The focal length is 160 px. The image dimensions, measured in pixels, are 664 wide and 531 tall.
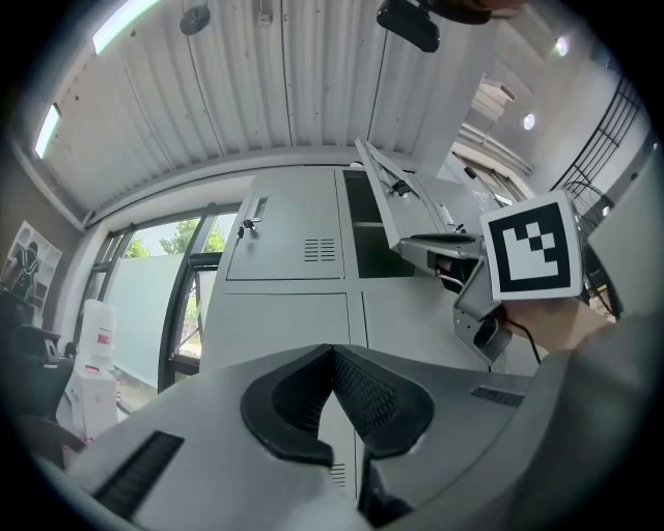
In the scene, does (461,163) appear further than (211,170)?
Yes

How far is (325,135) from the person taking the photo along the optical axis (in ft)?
4.008

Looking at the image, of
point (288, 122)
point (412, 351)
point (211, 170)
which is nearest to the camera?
point (412, 351)

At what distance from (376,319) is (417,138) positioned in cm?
181.2

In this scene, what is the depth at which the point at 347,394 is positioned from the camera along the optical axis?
8.5 centimetres

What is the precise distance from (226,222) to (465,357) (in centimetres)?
194.2

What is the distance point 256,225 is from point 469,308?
44.4cm

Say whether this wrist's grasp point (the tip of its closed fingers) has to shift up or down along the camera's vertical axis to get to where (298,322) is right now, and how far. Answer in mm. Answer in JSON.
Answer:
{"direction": "down", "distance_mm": 50}

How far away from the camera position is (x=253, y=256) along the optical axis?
0.340m

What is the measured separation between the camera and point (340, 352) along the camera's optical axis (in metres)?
0.096

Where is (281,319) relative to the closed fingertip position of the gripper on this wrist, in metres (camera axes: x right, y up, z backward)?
(-0.101, -0.047, -0.169)

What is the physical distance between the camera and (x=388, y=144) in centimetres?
128.4

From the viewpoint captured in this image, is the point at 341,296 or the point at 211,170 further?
the point at 211,170

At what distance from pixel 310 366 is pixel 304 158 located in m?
1.581

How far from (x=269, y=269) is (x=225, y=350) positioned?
0.612 feet

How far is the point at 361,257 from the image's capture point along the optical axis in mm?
360

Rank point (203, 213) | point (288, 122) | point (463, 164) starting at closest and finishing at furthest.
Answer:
point (288, 122)
point (203, 213)
point (463, 164)

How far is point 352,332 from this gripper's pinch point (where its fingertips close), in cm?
18.0

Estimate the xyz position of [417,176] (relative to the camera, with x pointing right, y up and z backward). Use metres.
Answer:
(0.348, 0.364, -0.535)

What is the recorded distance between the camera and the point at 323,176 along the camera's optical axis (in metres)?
0.493

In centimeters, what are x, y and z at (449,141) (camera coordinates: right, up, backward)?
(105.4, 111.8, -97.0)

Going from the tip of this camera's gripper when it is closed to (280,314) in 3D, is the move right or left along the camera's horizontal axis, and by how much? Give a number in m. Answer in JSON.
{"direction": "left", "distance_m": 0.104}

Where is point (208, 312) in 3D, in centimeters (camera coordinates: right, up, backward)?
(-26.0, -9.7, -27.3)

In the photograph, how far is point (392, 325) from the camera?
28.1 centimetres

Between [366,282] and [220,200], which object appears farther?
[220,200]

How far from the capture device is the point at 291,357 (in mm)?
84

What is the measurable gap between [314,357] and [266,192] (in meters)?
0.503
